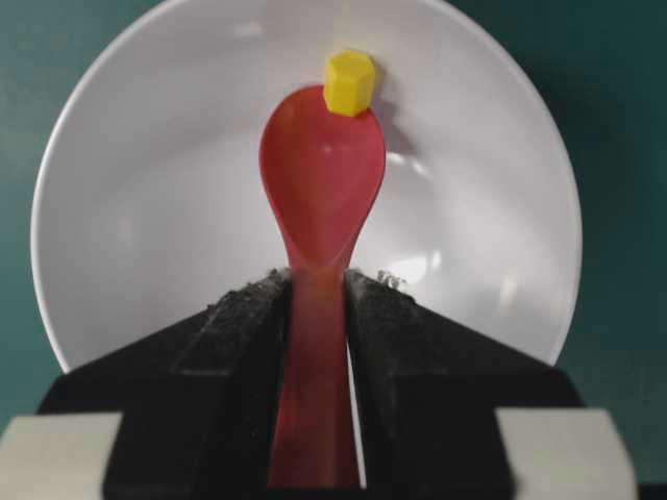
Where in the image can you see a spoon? (x=320, y=199)
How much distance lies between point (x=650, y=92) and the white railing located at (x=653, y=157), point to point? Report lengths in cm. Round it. I can't find the white railing in this picture.
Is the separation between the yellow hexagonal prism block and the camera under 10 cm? Nope.
